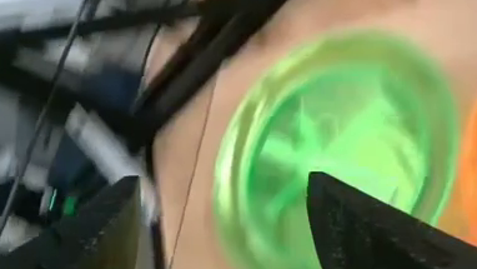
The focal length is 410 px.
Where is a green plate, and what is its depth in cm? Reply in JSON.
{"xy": [346, 114], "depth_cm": 23.6}
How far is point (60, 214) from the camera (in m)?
0.63
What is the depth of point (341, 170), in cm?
22.6
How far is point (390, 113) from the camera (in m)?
0.21
